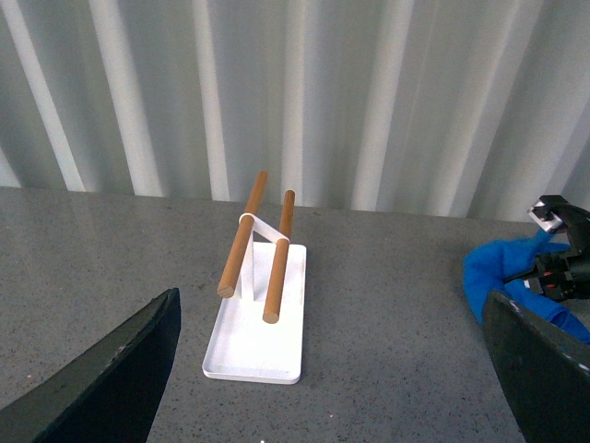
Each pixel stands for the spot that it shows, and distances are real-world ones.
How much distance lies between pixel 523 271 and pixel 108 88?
70.9 centimetres

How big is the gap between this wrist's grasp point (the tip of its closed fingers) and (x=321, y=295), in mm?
419

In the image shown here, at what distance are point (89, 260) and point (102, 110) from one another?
11.53 inches

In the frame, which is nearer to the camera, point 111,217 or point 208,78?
point 208,78

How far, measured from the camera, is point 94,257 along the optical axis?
0.56 m

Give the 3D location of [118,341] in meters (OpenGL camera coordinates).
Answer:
(-0.037, -0.024, -0.076)

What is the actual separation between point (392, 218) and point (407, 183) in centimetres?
7.3

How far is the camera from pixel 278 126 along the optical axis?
65.5 centimetres

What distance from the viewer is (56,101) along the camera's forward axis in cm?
63.4

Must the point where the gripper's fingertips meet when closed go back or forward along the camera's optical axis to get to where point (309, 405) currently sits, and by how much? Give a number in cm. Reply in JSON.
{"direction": "forward", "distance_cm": 27.0}

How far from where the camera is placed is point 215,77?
1.934 feet

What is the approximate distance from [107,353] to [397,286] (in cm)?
50.5

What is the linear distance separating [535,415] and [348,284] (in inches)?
18.00

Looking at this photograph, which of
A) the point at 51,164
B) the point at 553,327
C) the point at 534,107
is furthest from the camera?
the point at 51,164

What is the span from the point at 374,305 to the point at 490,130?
14.62 inches

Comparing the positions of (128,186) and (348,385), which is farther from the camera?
(128,186)

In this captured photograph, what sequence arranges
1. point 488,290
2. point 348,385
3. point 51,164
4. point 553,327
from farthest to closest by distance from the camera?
1. point 51,164
2. point 488,290
3. point 348,385
4. point 553,327

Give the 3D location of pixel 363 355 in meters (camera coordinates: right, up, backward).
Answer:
(0.080, -0.150, -0.428)

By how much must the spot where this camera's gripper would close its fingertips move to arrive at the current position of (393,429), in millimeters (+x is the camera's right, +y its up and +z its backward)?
(86, -175, -252)

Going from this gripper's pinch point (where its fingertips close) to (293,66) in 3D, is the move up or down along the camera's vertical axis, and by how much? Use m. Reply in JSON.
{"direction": "up", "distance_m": 0.276}

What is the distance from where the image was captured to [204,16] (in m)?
0.54

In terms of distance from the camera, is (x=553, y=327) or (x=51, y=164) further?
(x=51, y=164)

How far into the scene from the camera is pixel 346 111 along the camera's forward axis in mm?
636

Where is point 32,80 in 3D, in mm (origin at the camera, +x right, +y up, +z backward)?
(-444, 247, -616)

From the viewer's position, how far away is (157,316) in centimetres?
8.5

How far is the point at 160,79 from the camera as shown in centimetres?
62.8

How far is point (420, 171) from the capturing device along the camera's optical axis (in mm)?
695
